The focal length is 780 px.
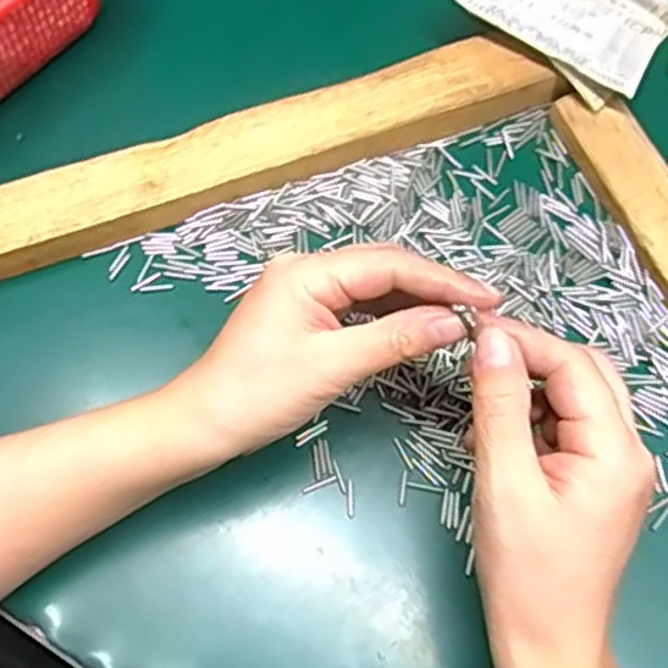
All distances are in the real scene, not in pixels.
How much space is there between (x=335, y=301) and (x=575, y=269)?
0.544 feet

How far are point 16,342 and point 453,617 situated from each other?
0.254m

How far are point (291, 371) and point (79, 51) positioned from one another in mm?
283

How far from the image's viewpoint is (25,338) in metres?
0.392

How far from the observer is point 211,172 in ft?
1.325

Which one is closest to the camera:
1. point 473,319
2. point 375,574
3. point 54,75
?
point 473,319

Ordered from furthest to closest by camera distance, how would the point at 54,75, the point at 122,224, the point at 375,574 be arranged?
the point at 54,75 → the point at 122,224 → the point at 375,574

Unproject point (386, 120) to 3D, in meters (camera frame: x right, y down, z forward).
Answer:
(0.026, -0.112, 0.420)

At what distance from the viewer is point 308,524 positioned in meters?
0.358

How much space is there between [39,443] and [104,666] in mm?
105

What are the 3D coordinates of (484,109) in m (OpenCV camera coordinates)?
(0.080, -0.120, 0.434)

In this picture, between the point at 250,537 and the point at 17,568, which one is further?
the point at 250,537

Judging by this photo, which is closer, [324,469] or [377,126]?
[324,469]

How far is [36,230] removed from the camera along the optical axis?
0.389 meters

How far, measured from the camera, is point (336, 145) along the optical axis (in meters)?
0.415

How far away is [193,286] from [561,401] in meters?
0.204

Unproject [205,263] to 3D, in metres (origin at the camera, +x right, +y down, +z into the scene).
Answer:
(-0.069, -0.037, 0.409)

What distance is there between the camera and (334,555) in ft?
1.159

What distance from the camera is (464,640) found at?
339 mm

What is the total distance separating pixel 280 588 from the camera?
347mm

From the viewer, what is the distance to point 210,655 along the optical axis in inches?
13.15

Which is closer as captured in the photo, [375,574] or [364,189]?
[375,574]

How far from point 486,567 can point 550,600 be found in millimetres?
23
